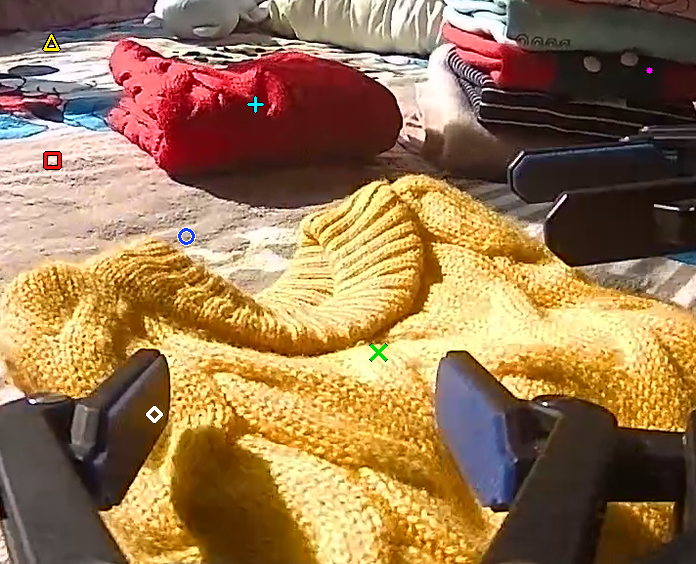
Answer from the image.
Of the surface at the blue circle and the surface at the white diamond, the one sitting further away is the surface at the blue circle.
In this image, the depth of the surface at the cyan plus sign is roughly 0.493 metres.
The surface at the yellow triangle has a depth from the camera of 0.967 metres.
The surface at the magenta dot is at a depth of 0.527 metres.
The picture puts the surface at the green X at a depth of 0.207 metres.
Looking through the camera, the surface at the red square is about 0.485 metres away.
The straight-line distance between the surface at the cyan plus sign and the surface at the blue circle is 0.132 metres.
